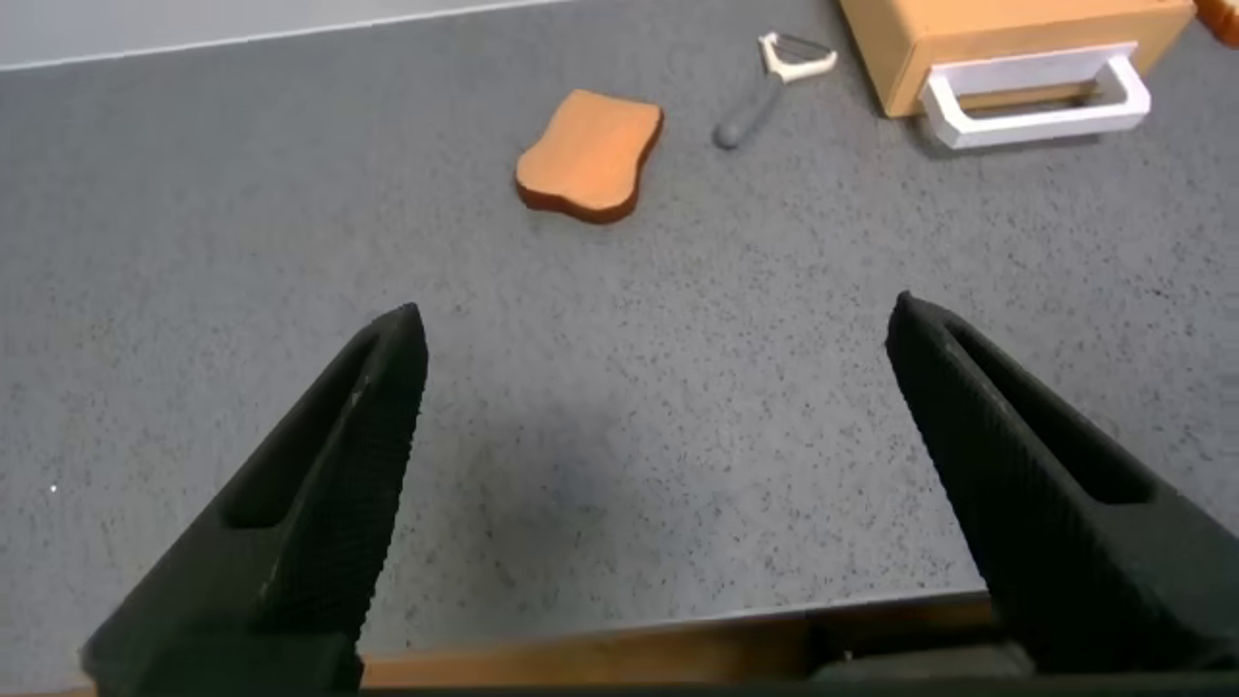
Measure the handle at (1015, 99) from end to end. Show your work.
Physical size ~ 15.1 cm
Endpoints: (925, 110), (1142, 84)
Apparent size = sqrt((1142 - 925)**2 + (110 - 84)**2) = 219 px
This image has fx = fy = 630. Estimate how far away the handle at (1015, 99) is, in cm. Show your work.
Distance from the camera = focal length * physical size / apparent size = 630 * 15.1 / 219 = 43.4 cm
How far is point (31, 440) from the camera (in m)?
0.428
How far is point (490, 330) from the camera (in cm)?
44.3
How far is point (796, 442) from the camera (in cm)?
39.2
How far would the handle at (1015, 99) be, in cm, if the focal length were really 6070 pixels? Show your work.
Distance from the camera = focal length * physical size / apparent size = 6070 * 15.1 / 219 = 418.5 cm
